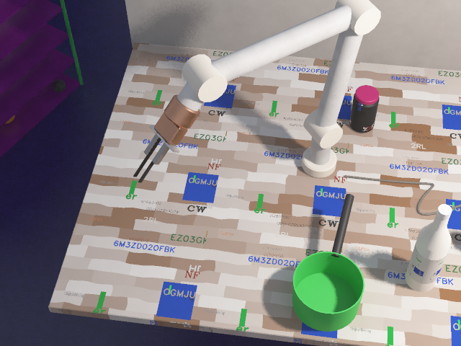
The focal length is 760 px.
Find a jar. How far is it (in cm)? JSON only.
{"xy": [364, 109], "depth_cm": 213.8}
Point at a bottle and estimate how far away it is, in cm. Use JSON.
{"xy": [429, 252], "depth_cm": 175.6}
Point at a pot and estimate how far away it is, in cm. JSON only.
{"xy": [328, 284], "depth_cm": 190.6}
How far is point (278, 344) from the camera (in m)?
2.654
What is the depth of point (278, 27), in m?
2.343
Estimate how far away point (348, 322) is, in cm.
182.7
